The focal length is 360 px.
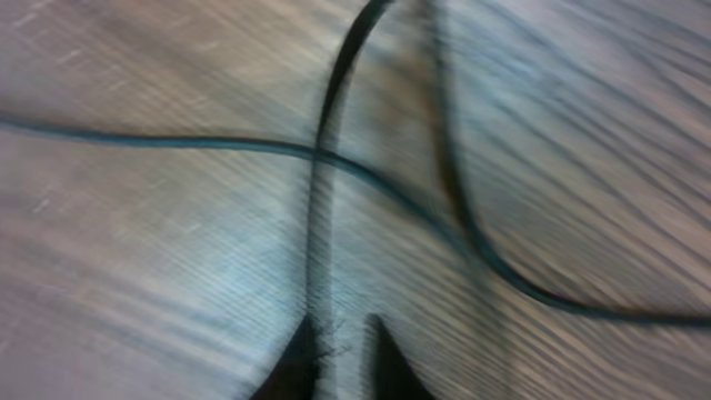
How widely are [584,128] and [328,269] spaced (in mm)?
102

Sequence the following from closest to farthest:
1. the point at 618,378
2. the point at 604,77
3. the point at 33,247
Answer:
the point at 604,77, the point at 618,378, the point at 33,247

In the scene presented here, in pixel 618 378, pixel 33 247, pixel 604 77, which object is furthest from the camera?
pixel 33 247

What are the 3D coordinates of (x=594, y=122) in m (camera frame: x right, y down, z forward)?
(0.079, -0.025, 0.116)

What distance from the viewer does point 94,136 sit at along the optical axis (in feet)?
0.463

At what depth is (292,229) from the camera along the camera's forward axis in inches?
5.48

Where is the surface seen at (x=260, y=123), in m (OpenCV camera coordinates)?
(-0.033, -0.027, 0.131)

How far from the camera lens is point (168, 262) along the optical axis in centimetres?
15.0

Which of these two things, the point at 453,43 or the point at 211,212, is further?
the point at 211,212

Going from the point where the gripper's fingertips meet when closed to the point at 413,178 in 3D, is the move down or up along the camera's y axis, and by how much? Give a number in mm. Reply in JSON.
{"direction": "up", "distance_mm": 42}

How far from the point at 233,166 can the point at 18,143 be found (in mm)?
93

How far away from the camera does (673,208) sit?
0.119 meters

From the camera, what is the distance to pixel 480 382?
0.471ft

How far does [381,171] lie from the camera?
0.129m

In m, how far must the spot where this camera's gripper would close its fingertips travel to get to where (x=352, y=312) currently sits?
0.050

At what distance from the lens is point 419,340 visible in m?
0.143

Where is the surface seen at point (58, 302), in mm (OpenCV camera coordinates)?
(-134, 48, 163)

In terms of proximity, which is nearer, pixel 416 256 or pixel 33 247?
pixel 416 256

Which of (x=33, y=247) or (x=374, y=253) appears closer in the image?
(x=374, y=253)

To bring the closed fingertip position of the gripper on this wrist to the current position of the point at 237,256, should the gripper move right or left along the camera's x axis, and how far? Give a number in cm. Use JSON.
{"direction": "left", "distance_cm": 4.6}

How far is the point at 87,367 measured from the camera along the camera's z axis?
0.170 meters

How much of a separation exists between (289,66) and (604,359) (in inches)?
6.24

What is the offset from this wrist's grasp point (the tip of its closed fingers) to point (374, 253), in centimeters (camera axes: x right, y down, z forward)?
(0.9, -1.4, 4.2)

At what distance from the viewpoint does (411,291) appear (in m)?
0.138

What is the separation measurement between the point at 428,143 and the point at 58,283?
6.79 inches

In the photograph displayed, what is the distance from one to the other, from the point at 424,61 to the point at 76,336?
0.636ft
